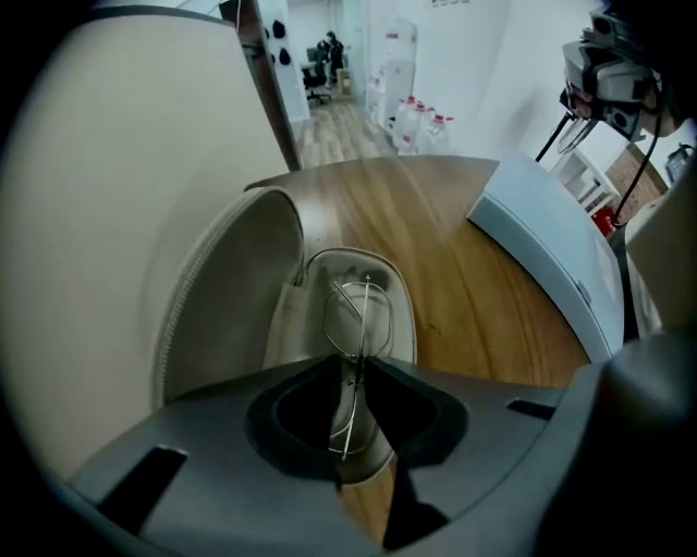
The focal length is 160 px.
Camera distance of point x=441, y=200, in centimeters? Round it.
Roughly 18 centimeters from the viewpoint.
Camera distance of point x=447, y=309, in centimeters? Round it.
Roughly 14 centimeters from the viewpoint.
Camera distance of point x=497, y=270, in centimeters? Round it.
Roughly 15 centimeters from the viewpoint.
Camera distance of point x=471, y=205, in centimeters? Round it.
Roughly 18 centimeters from the viewpoint.
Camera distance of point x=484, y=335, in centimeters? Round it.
Roughly 13 centimeters from the viewpoint.
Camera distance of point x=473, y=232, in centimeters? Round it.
Roughly 16 centimeters from the viewpoint.
